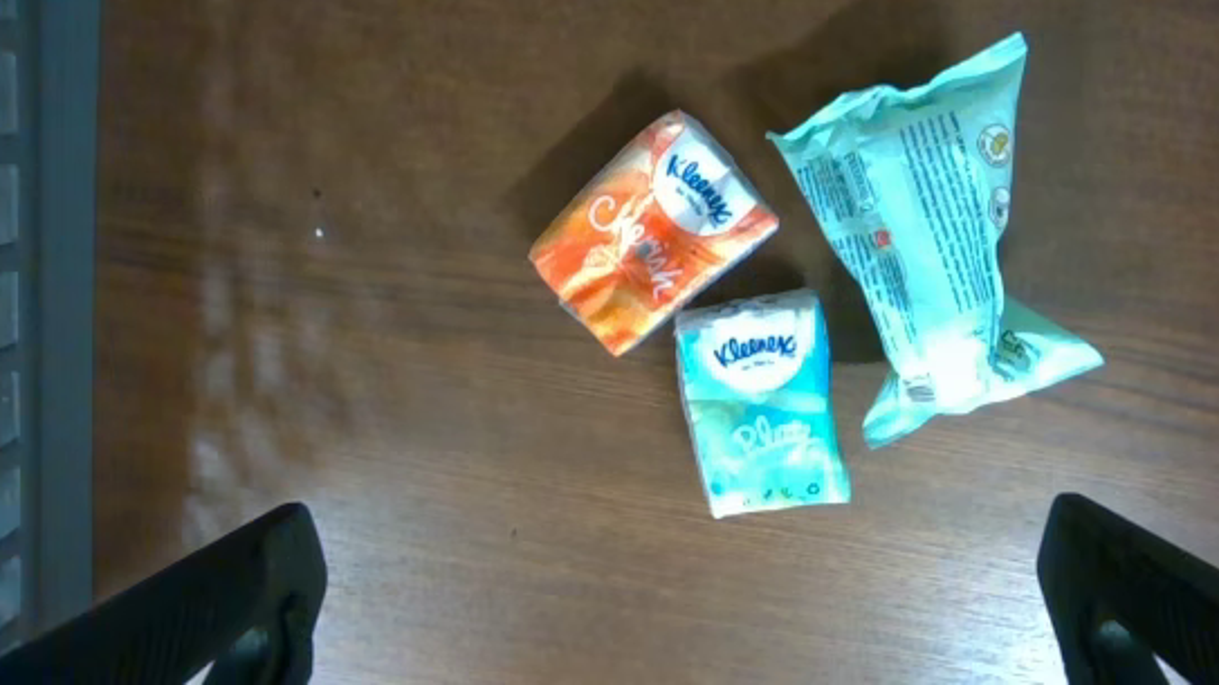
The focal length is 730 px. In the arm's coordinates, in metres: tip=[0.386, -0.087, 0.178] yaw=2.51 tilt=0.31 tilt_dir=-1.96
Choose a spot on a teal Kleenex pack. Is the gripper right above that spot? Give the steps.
Teal Kleenex pack: at (753, 344)
Where the gripper would land: (720, 306)
Gap right in the picture ≈ 0.012 m
Gap up in the picture ≈ -0.011 m
Picture right, in the arm's axes = (cos(yaw), sin(yaw)) = (cos(2.51), sin(2.51)) = (-0.807, 0.590)
Picture up, in the arm's axes = (-sin(yaw), cos(yaw)) = (-0.590, -0.807)
Move = gap right × picture right + gap up × picture up = 0.012 × (-0.807, 0.590) + (-0.011) × (-0.590, -0.807) = (-0.003, 0.016) m
Target = tip + move = (0.386, -0.087) + (-0.003, 0.016) = (0.383, -0.071) m
Length of the move = √((-0.003)² + 0.016²) = 0.016 m
Lined up (within 0.02 m)? 0.016 < 0.02, so yes
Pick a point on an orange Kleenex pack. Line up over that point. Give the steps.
Orange Kleenex pack: at (667, 216)
Where the gripper would land: (720, 306)
Gap right in the picture ≈ -0.018 m
Gap up in the picture ≈ 0.031 m
Picture right, in the arm's axes = (cos(yaw), sin(yaw)) = (cos(2.51), sin(2.51)) = (-0.807, 0.590)
Picture up, in the arm's axes = (-sin(yaw), cos(yaw)) = (-0.590, -0.807)
Move = gap right × picture right + gap up × picture up = -0.018 × (-0.807, 0.590) + 0.031 × (-0.590, -0.807) = (-0.004, -0.036) m
Target = tip + move = (0.386, -0.087) + (-0.004, -0.036) = (0.382, -0.123) m
Length of the move = √((-0.004)² + (-0.036)²) = 0.036 m
Lined up before moving (within 0.02 m)? 0.036 ≥ 0.02, so no
